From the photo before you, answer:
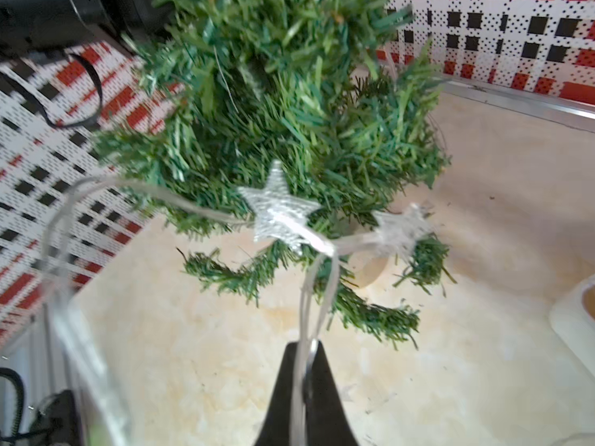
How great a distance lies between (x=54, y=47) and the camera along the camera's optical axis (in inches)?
6.82

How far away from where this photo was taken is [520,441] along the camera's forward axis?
233 mm

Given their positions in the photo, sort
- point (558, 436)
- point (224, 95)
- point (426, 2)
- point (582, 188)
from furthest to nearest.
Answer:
point (426, 2), point (582, 188), point (558, 436), point (224, 95)

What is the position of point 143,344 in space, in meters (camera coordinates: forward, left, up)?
(0.425, 0.236, -0.173)

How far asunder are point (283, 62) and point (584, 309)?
0.277m

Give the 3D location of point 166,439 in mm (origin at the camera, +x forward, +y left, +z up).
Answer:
(345, 161, -249)

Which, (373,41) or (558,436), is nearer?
(373,41)

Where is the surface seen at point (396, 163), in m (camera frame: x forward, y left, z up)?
(0.147, -0.055, 0.031)

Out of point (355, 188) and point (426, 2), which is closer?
point (355, 188)

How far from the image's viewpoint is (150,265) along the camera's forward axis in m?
0.500

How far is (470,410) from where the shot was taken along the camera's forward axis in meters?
0.253

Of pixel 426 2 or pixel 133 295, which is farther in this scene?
pixel 133 295

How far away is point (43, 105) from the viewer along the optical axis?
41.7cm

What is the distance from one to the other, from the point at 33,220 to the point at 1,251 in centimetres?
6.7

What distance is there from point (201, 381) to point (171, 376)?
0.172ft

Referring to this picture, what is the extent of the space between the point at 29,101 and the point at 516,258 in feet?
2.243

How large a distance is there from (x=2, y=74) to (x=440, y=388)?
659mm

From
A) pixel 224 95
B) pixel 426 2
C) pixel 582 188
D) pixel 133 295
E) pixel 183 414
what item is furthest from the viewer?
pixel 133 295

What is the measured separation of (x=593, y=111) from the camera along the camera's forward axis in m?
0.343

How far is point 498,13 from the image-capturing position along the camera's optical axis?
1.163 ft

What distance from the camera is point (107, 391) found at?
410 mm

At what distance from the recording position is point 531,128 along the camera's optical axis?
1.138 ft

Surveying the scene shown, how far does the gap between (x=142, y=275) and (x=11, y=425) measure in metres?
0.277
